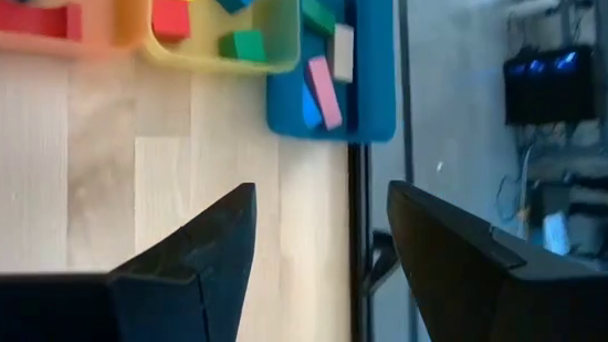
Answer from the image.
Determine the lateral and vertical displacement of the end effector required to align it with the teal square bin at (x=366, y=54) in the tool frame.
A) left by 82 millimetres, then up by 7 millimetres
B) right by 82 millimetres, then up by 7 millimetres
B)
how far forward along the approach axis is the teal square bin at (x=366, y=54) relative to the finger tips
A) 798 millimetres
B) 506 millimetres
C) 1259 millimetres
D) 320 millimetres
D)
